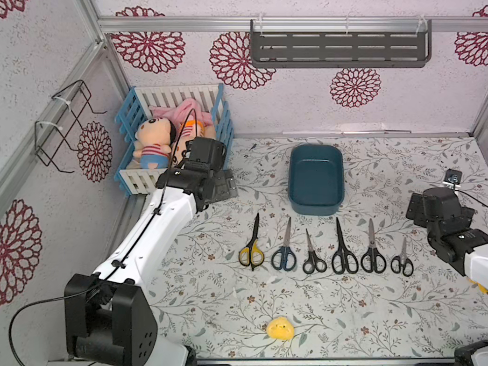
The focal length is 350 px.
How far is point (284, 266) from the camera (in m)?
0.929
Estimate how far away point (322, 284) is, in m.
0.902
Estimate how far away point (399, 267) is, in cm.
92.8
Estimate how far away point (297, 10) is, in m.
0.952
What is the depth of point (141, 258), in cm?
46.7
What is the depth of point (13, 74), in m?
0.686
